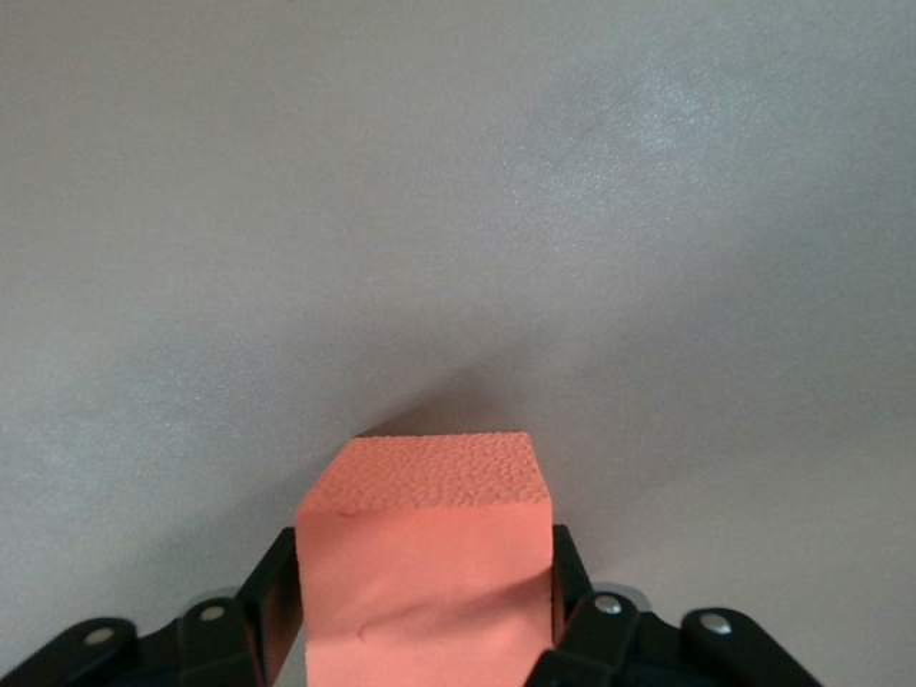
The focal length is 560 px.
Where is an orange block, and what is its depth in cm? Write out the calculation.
Position in the image: (424, 544)
Endpoints: (299, 559), (550, 559)
Size in pixels = 550 − 299 = 251 px
Real size ≈ 5.7 cm
Depth = focal length × real size ÷ size in pixels = 560 × 5.7 ÷ 251 = 12.7 cm
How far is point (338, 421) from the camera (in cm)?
18.5
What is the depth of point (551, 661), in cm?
8.8
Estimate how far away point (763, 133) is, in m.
0.17
